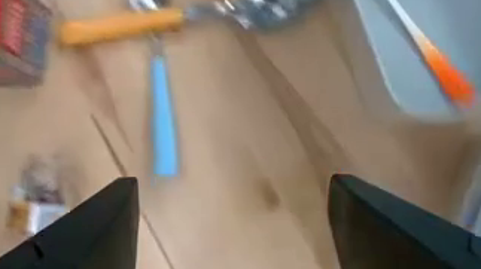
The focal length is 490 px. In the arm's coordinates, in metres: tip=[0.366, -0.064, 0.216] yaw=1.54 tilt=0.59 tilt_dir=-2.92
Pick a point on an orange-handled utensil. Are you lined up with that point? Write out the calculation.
Orange-handled utensil: at (444, 70)
Going straight down, the gripper lands at: (270, 216)
Gap right in the picture ~ 0.119 m
Gap up in the picture ~ 0.096 m
Picture right, in the arm's axes = (cos(yaw), sin(yaw)) = (cos(1.54), sin(1.54)) = (0.031, 1.000)
Picture up, in the arm's axes = (-sin(yaw), cos(yaw)) = (-1.000, 0.031)
Move = gap right * picture right + gap up * picture up = 0.119 * (0.031, 1.000) + 0.096 * (-1.000, 0.031) = (-0.092, 0.122) m
Goal = tip + move = (0.366, -0.064) + (-0.092, 0.122) = (0.274, 0.058) m
Length of the move = sqrt((-0.092)**2 + 0.122**2) = 0.153 m
Lined up (within 0.02 m)? 0.153 >= 0.02, so no
